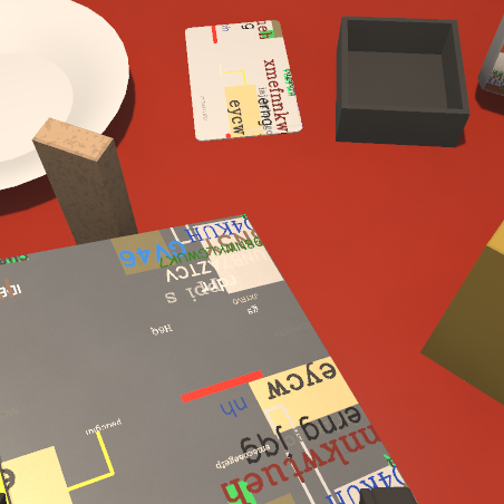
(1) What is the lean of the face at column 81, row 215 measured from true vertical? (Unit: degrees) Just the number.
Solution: 0
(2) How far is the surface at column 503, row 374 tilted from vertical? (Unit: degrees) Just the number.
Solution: 0
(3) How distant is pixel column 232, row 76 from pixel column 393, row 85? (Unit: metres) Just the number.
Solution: 0.084
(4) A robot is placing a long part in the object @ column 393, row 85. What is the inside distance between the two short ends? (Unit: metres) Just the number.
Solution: 0.060
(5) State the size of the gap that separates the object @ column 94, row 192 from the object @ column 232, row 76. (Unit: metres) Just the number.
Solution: 0.069
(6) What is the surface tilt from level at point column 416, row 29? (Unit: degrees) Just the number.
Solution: 90
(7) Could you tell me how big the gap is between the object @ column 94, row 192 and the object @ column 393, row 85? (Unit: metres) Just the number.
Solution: 0.111
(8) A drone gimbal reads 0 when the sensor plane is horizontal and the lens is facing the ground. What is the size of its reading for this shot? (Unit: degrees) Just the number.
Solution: 33
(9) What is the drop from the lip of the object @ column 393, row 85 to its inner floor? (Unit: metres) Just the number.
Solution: 0.019
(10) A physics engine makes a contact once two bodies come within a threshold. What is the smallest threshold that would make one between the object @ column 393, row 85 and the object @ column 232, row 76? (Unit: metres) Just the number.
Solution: 0.017
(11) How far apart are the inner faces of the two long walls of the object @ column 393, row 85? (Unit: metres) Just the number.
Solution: 0.052
